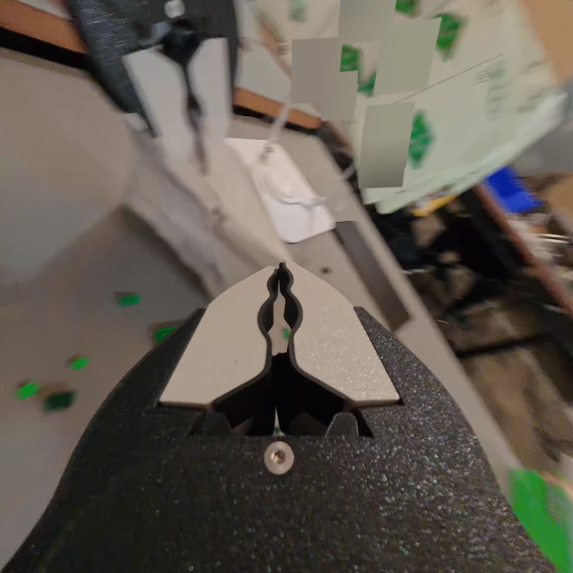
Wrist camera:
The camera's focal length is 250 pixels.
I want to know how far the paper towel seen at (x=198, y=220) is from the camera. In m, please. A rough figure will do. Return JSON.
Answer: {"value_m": 0.19}
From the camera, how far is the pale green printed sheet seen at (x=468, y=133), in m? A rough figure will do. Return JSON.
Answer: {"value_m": 0.30}
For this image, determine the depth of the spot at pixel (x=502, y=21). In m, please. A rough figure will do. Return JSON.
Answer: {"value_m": 0.25}
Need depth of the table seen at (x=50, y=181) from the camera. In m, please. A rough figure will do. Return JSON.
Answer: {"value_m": 0.25}
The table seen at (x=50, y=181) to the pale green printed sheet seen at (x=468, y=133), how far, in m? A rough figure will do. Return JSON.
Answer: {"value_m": 0.47}
